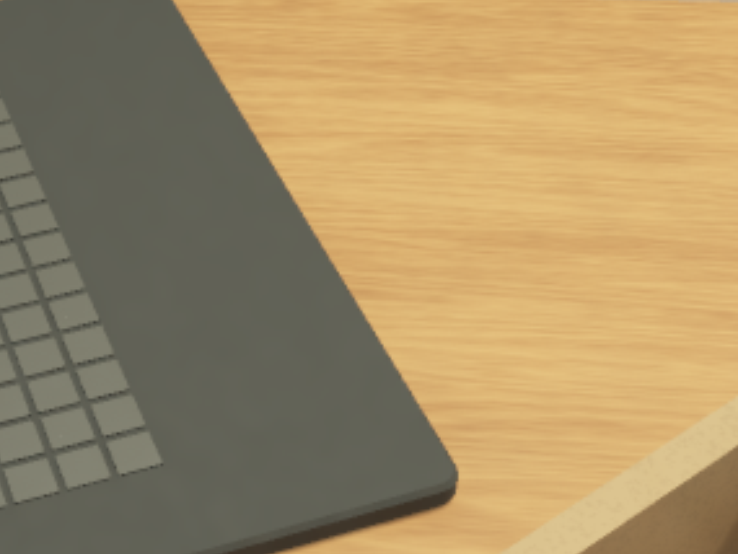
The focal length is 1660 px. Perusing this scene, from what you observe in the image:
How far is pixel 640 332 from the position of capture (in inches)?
26.03

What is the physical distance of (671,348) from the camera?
2.153 ft

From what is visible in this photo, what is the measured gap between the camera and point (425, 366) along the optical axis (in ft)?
2.102

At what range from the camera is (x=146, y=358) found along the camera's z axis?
61.7 centimetres

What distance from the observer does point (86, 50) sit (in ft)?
2.480

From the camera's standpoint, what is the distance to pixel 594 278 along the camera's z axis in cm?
68.2
